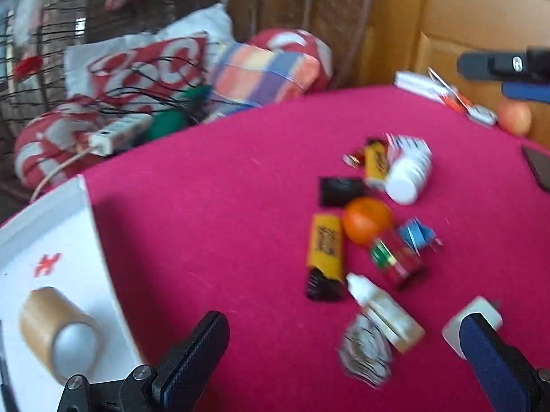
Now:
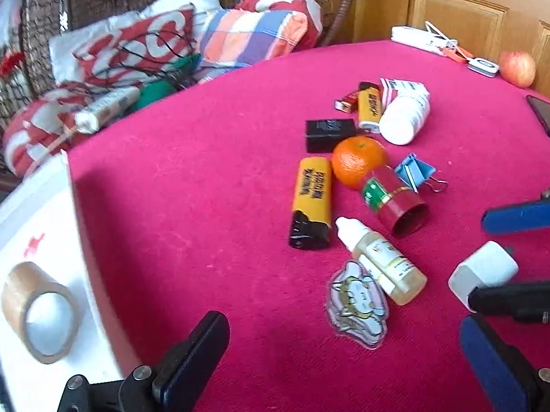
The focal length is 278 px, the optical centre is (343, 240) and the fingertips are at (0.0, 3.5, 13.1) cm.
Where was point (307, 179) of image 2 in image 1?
[321, 235]
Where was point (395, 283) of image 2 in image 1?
[397, 334]
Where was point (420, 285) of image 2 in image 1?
[419, 336]
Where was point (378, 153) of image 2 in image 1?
[384, 215]
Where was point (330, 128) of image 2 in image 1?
[340, 186]
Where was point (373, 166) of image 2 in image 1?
[381, 228]
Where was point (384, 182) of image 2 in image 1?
[390, 245]
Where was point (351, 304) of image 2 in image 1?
[360, 350]
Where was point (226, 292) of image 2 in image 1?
[248, 336]
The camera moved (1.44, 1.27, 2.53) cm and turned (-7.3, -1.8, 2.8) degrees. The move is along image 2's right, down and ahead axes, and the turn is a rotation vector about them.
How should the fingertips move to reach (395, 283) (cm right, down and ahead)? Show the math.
In image 1: (397, 334)
Lens distortion: too large to triangulate
Depth ≈ 13.1 cm
Right of the camera = (x - centre x) * depth / focal length = (395 - 343) * 13.1 / 278 = 2.5 cm
Down from the camera = (y - centre y) * depth / focal length = (283 - 240) * 13.1 / 278 = 2.0 cm
Offset = (right, down, depth) - fingertips = (2.5, 2.0, 13.1) - (0.0, 3.5, 13.1) = (2.5, -1.5, 0.0) cm
Between the fingers? maybe
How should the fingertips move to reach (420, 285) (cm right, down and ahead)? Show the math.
In image 1: (419, 336)
Lens distortion: too large to triangulate
Depth ≈ 13.6 cm
Right of the camera ≈ 4.0 cm
Down from the camera ≈ 2.3 cm
Offset = (right, down, depth) - fingertips = (4.0, 2.3, 13.6) - (0.0, 3.5, 13.1) = (4.0, -1.2, 0.5) cm
Between the fingers? maybe
